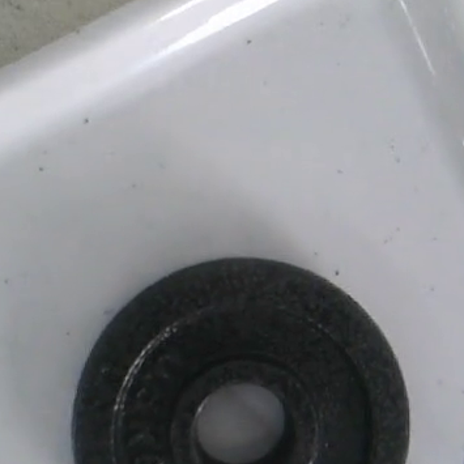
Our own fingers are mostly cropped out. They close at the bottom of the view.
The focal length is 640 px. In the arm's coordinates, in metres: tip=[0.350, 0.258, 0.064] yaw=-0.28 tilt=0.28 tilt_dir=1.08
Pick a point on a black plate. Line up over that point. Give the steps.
Black plate: at (242, 424)
Going straight down, the gripper lands at: (189, 380)
Gap right in the picture: about 0.017 m
Gap up in the picture: about -0.015 m
Picture right, in the arm's axes = (cos(yaw), sin(yaw)) = (cos(-0.28), sin(-0.28)) = (0.961, -0.276)
Picture up, in the arm's axes = (-sin(yaw), cos(yaw)) = (0.276, 0.961)
Move = gap right * picture right + gap up * picture up = 0.017 * (0.961, -0.276) + (-0.015) * (0.276, 0.961) = (0.012, -0.019) m
New position = tip + move = (0.350, 0.258) + (0.012, -0.019) = (0.362, 0.239) m
Distance to move = sqrt(0.012^2 + (-0.019)^2) = 0.022 m
Lined up already (within 0.02 m)? 0.022 >= 0.02, so no
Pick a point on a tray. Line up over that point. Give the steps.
Tray: at (181, 150)
Going straight down, the gripper lands at: (189, 380)
Gap right in the picture: about -0.002 m
Gap up in the picture: about 0.063 m
Picture right, in the arm's axes = (cos(yaw), sin(yaw)) = (cos(-0.28), sin(-0.28)) = (0.961, -0.276)
Picture up, in the arm's axes = (-sin(yaw), cos(yaw)) = (0.276, 0.961)
Move = gap right * picture right + gap up * picture up = -0.002 * (0.961, -0.276) + 0.063 * (0.276, 0.961) = (0.015, 0.061) m
New position = tip + move = (0.350, 0.258) + (0.015, 0.061) = (0.365, 0.319) m
Distance to move = sqrt(0.015^2 + 0.061^2) = 0.063 m
Lined up already (within 0.02 m)? 0.063 >= 0.02, so no
